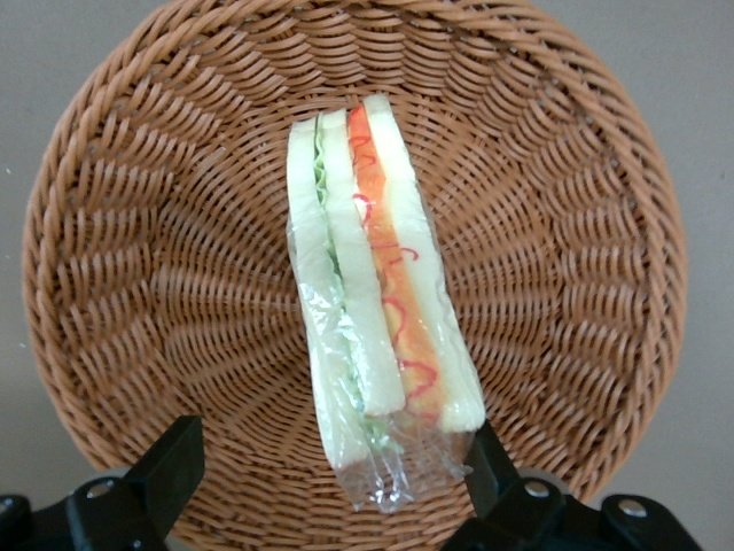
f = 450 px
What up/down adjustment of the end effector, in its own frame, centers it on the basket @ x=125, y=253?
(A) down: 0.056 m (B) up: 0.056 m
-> B
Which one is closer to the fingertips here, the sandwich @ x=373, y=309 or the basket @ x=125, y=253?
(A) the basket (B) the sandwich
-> B
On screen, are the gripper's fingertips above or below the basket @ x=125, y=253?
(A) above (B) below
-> B
